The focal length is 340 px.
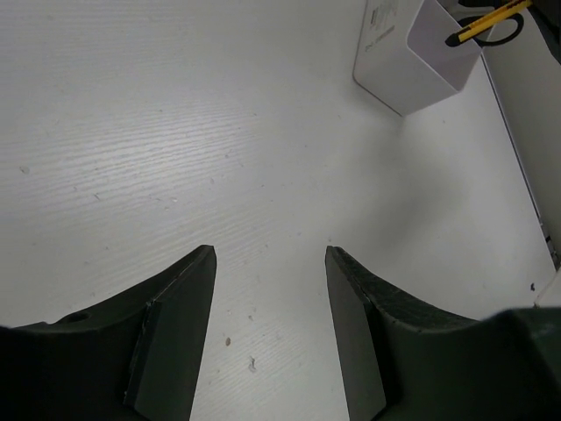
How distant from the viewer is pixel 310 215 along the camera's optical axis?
1.031ft

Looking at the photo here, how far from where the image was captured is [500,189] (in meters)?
0.518

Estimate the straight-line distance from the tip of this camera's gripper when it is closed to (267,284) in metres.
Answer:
0.136

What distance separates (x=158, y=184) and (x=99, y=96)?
0.233 ft

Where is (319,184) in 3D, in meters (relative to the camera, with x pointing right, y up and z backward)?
(0.035, 0.029, -0.326)

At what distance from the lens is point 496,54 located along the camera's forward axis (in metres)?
0.599

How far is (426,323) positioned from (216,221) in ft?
0.706

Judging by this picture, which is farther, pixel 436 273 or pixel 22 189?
pixel 436 273

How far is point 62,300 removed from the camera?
203 millimetres

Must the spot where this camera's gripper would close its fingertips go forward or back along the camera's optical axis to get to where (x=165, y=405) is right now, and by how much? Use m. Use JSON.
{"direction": "back", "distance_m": 0.063}

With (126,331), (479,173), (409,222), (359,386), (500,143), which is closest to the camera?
(126,331)

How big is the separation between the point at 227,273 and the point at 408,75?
268 mm

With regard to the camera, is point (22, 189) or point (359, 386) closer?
point (359, 386)

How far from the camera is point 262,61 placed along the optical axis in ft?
1.028

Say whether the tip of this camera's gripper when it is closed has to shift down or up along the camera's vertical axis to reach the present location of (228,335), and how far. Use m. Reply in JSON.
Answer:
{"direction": "down", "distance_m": 0.073}

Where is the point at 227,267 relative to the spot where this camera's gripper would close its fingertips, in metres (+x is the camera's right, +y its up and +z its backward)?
(-0.037, -0.023, -0.113)

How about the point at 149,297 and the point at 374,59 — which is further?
the point at 374,59

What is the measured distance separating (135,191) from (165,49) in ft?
0.382

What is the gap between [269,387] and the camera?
0.868 feet

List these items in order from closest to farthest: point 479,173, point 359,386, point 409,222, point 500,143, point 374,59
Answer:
point 359,386, point 374,59, point 409,222, point 479,173, point 500,143

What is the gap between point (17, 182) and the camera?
0.200m

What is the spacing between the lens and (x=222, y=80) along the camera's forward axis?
0.943 ft

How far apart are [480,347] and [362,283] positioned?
0.189 ft

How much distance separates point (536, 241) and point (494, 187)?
0.137m

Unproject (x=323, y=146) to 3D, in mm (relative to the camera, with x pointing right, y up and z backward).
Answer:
(39, 67, -336)

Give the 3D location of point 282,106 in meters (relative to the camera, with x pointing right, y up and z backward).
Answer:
(0.000, 0.101, -0.317)

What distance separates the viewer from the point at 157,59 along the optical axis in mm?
260
